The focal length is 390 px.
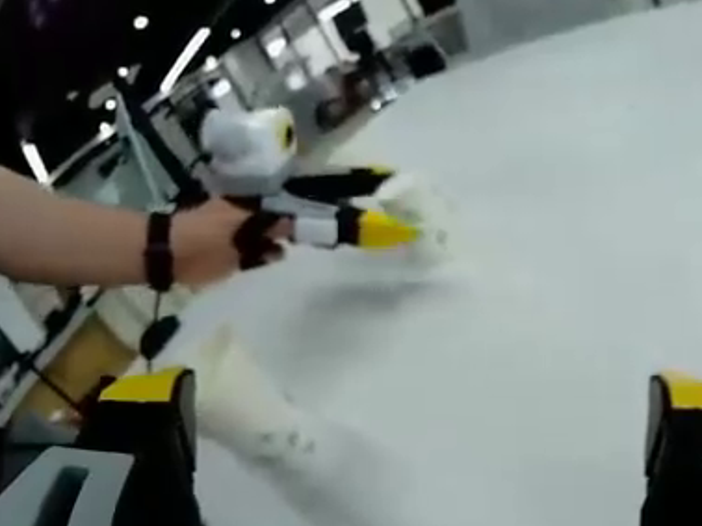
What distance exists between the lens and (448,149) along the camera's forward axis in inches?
23.06

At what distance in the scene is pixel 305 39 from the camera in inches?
198.08

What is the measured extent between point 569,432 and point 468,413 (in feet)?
0.22

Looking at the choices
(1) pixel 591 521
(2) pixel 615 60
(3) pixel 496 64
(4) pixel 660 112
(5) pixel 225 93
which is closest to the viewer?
(1) pixel 591 521

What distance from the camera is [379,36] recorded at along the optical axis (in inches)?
190.92

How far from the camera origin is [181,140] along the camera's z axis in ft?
17.63

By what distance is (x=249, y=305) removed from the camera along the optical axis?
0.54m

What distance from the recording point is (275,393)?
0.813 ft

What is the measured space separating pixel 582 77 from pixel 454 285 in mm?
473

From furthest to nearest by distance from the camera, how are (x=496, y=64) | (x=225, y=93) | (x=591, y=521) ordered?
(x=225, y=93) > (x=496, y=64) > (x=591, y=521)

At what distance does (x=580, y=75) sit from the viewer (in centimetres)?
53.3

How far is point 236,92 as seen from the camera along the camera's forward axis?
528.4 cm

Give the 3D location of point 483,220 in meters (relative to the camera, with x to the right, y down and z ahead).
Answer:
(0.134, -0.042, 0.381)

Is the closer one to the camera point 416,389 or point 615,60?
point 416,389

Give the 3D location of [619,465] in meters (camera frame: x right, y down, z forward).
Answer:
(0.125, 0.109, 0.144)

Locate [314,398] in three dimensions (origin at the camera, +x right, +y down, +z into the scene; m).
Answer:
(-0.033, 0.116, 0.322)

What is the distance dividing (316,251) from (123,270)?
0.949 ft

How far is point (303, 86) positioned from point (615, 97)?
530.0 cm

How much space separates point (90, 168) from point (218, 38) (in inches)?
109.86

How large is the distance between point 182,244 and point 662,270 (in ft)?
1.22

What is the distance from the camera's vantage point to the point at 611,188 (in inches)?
11.63

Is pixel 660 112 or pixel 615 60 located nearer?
pixel 660 112

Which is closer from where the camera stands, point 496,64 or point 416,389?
point 416,389
